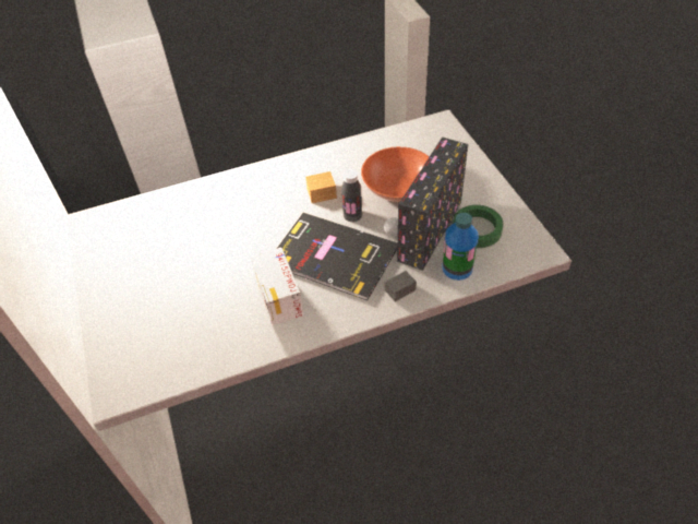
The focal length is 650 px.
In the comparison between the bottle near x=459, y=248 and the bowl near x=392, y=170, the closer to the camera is the bottle.
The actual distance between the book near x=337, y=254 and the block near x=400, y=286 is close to 0.16 meters.
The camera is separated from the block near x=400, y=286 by 1.24 meters.
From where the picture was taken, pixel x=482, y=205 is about 1.38 meters away.
